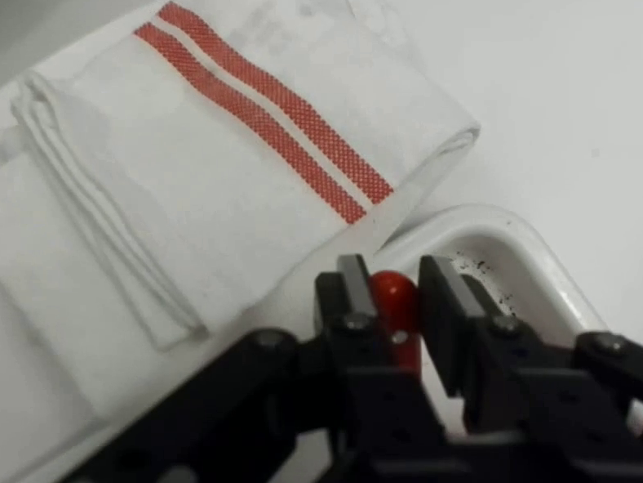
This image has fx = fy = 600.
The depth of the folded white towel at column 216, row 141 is 9.6 in.
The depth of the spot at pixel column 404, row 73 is 9.9 in.
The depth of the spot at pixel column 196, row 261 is 8.5 in.
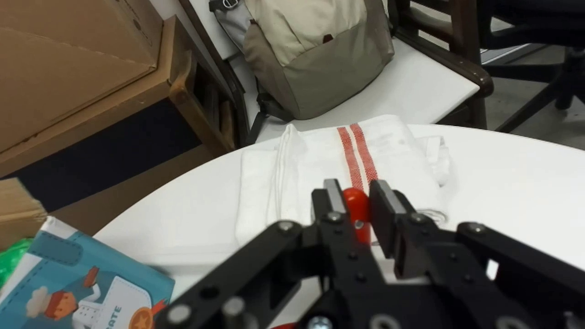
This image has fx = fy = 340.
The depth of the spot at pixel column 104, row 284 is 11.2 in.
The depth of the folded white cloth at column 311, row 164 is 13.2 in.
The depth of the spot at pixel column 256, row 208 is 12.7 in.
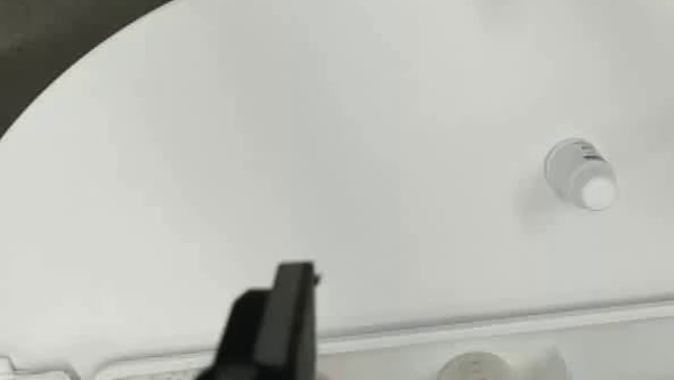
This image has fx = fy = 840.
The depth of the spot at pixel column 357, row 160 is 26.5 in.
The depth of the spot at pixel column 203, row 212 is 27.4 in.
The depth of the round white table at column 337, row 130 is 26.2 in.
